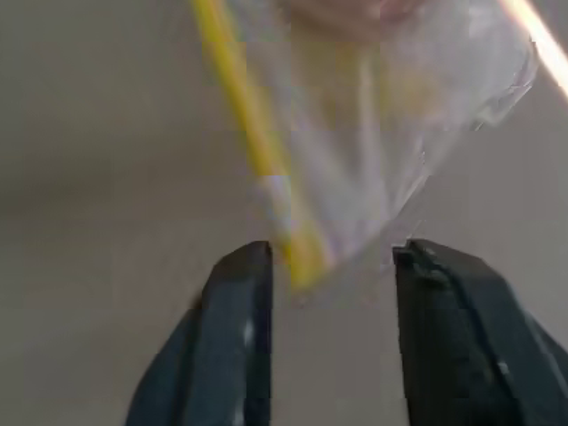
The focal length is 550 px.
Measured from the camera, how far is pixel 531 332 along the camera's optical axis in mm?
66

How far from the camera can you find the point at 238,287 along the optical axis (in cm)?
7.6

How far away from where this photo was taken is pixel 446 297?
73 mm

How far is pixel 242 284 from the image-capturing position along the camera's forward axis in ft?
0.25

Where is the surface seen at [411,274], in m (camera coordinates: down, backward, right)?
(0.009, -0.084, 0.019)

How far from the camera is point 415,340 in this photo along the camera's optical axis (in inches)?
3.19

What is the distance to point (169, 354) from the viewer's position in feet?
0.22

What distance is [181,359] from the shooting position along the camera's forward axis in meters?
0.07

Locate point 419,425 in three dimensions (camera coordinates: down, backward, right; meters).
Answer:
(0.031, -0.080, 0.020)

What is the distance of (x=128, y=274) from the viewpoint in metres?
0.12

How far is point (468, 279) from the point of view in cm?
7.5

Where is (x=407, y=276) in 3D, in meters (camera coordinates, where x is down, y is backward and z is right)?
(0.010, -0.086, 0.019)
